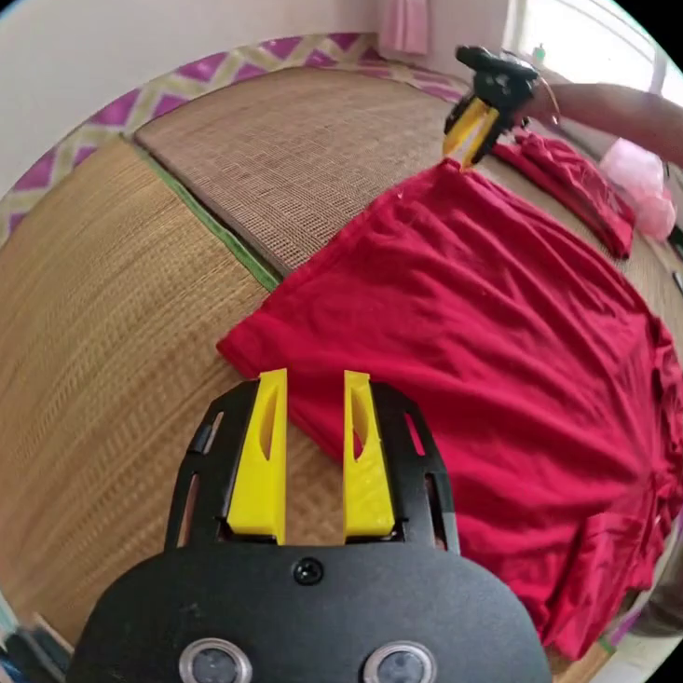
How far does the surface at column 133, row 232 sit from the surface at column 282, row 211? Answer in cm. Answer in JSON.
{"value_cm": 22.9}
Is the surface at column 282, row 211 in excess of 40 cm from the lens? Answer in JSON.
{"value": false}
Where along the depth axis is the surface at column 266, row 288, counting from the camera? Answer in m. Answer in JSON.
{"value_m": 0.246}
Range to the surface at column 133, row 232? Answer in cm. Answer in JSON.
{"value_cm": 29.4}
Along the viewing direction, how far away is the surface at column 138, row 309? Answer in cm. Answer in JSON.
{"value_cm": 23.4}
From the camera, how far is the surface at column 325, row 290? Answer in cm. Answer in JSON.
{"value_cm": 24.1}
